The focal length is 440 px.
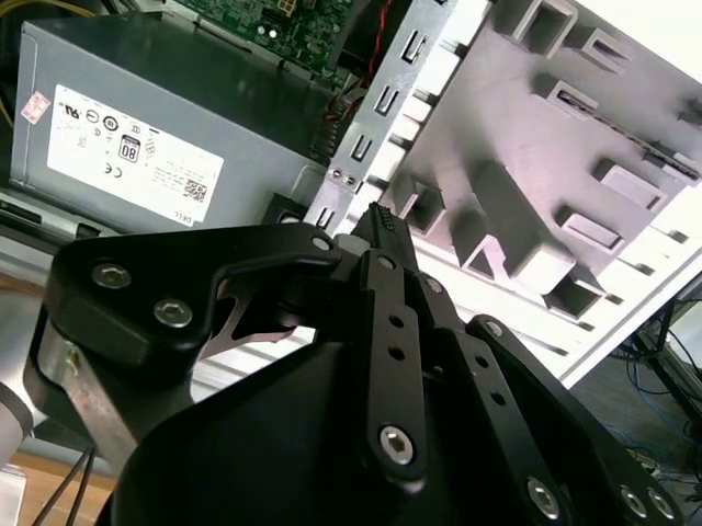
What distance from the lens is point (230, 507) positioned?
55 millimetres

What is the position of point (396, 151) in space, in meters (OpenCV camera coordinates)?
(0.038, -0.089, 0.358)

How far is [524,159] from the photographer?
35.0 centimetres

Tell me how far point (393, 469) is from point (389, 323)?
37 mm

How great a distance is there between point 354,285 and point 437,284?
0.096ft

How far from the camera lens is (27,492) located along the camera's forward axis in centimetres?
85.9

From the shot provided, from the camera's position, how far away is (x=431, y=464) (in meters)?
0.074

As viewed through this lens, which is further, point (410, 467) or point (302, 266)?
point (302, 266)

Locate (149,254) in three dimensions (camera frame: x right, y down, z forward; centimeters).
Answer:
(-4.0, -0.1, 8.6)

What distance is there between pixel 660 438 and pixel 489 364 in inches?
87.49

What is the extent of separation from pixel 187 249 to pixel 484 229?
0.296 meters

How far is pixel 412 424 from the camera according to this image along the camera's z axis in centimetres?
7.0

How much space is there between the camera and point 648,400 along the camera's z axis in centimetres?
165.4

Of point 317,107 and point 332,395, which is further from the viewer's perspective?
point 317,107

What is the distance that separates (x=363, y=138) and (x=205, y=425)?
14.3 cm

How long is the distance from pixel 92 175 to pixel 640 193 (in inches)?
15.30

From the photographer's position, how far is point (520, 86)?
1.055 ft

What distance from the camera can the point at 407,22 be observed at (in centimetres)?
15.7

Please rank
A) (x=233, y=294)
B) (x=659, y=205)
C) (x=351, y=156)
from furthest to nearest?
(x=659, y=205) → (x=351, y=156) → (x=233, y=294)

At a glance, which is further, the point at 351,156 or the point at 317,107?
the point at 317,107

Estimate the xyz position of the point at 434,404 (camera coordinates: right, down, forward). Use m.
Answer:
(0.017, 0.030, 0.089)

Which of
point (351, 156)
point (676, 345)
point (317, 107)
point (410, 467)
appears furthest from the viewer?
point (676, 345)

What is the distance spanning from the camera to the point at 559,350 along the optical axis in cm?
47.1
